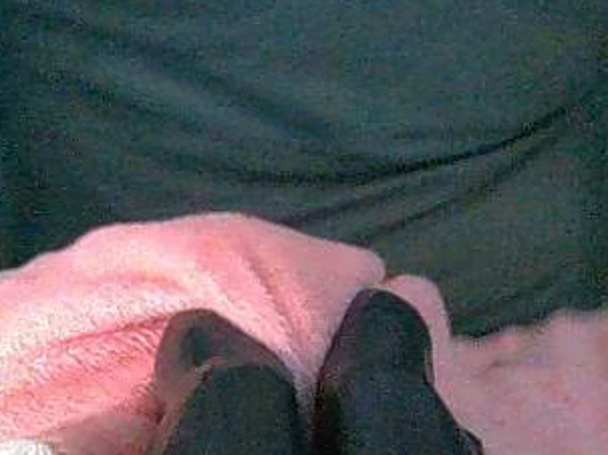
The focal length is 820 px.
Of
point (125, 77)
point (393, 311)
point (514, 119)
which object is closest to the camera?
point (393, 311)

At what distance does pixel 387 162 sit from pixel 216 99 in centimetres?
14.2

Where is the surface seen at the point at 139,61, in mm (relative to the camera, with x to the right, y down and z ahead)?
(-119, -119, 591)

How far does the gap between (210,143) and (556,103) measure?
0.301 metres

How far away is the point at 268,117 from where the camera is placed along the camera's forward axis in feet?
1.992

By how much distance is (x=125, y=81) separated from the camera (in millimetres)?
594

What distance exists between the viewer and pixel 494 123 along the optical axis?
0.677 metres

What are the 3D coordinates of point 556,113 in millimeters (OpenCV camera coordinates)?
(213, -95, 720)

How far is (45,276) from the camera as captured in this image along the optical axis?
0.127m

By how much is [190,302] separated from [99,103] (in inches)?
20.51

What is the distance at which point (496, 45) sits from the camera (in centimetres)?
65.3

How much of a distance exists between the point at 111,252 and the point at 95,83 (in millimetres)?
503

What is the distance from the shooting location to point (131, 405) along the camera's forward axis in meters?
0.098

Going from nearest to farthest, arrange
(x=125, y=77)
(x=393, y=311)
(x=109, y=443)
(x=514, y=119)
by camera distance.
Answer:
(x=109, y=443)
(x=393, y=311)
(x=125, y=77)
(x=514, y=119)

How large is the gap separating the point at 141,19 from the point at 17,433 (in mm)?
515

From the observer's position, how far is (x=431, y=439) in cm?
6.7

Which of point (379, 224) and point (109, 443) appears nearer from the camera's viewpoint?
point (109, 443)

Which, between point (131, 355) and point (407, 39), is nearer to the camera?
point (131, 355)

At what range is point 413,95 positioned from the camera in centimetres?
63.7

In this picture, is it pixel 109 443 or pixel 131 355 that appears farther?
pixel 131 355

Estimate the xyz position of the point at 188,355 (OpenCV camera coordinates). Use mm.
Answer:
(-12, 14, 86)

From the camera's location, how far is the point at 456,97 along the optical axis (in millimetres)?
652

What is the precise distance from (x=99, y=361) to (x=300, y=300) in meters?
0.030
